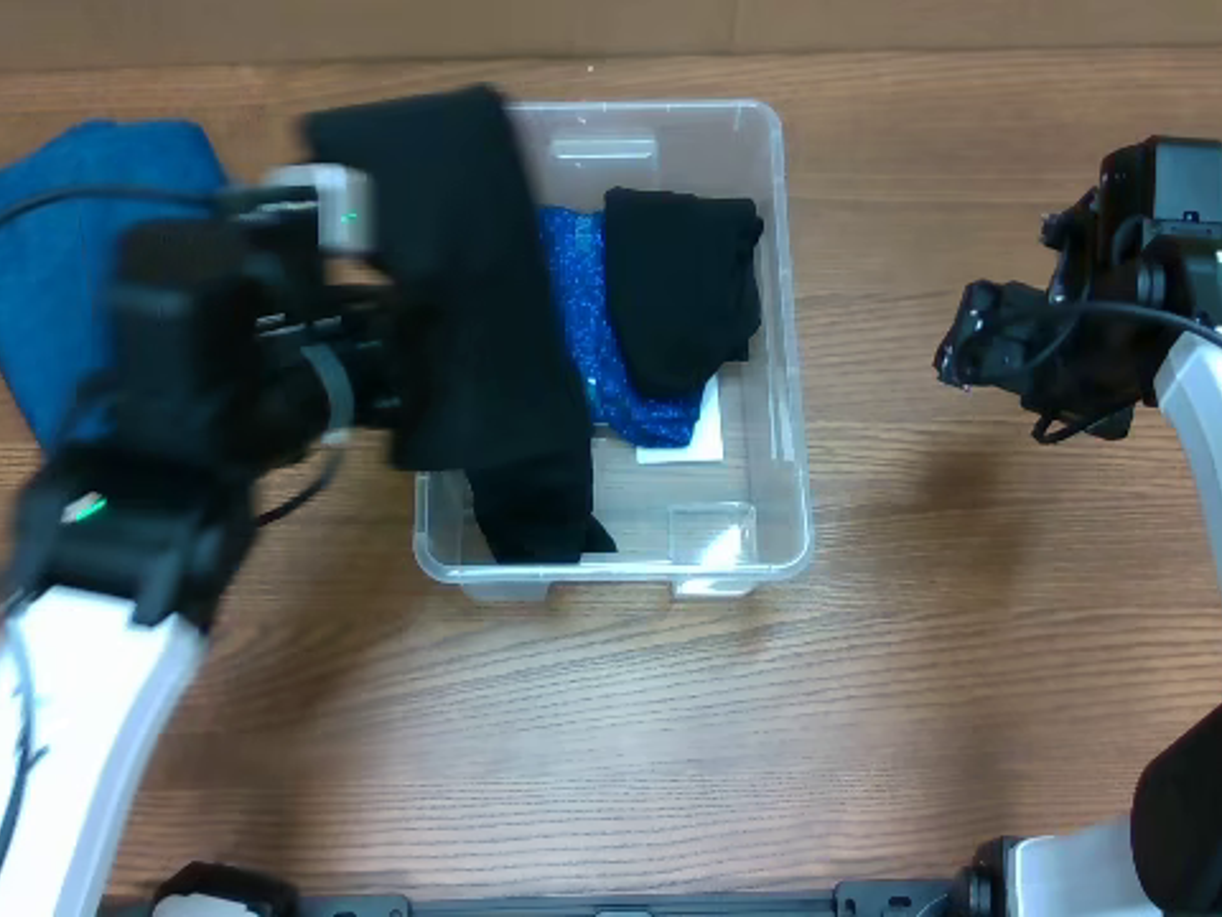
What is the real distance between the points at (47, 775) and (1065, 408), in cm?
59.2
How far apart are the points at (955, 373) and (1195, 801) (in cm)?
33.7
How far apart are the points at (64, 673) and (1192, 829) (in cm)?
43.4
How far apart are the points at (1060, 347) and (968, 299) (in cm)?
7.7
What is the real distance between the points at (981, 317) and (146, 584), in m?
0.530
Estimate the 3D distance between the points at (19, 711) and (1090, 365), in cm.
56.0
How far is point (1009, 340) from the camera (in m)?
0.710
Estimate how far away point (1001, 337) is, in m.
0.710
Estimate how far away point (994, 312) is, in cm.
71.4
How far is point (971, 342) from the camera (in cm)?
72.9
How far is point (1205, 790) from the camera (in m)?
0.446
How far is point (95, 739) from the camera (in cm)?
42.1
